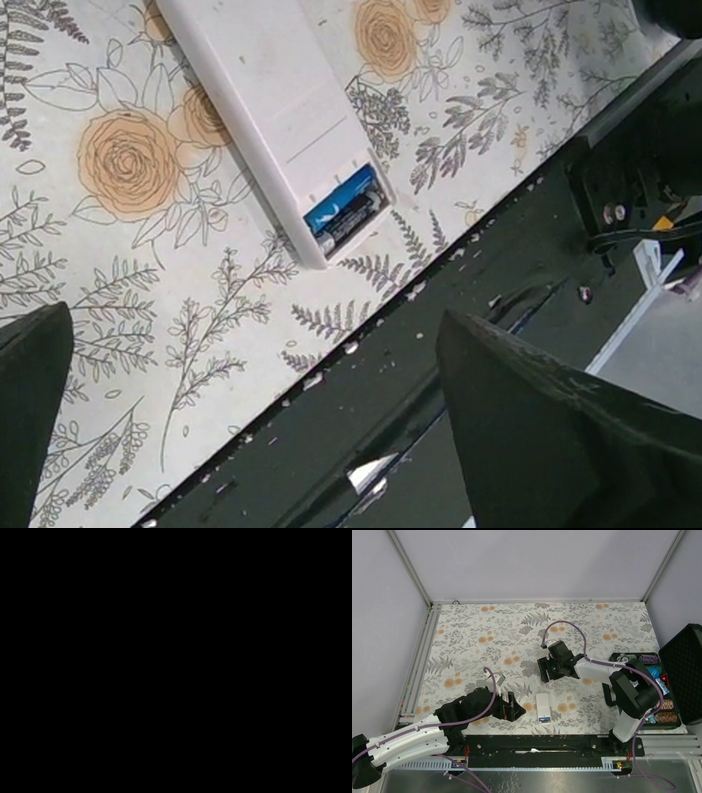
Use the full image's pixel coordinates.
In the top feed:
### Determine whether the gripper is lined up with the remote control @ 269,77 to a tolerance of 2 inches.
yes

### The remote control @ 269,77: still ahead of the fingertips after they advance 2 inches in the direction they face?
yes

